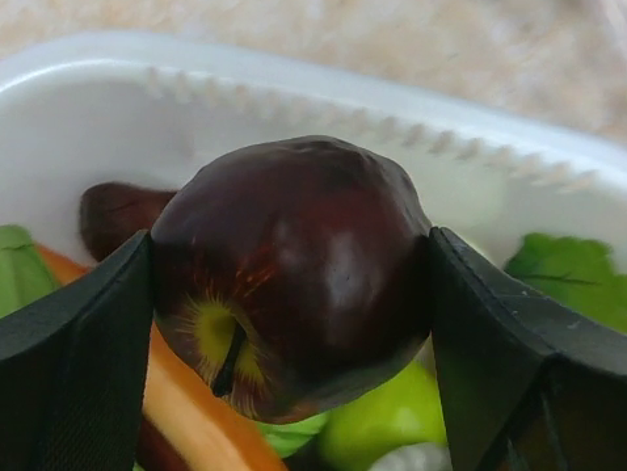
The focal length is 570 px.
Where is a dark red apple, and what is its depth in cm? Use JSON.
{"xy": [290, 234], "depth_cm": 11.9}
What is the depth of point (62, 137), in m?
0.248
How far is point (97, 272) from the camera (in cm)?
11.3
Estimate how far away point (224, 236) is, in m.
0.123
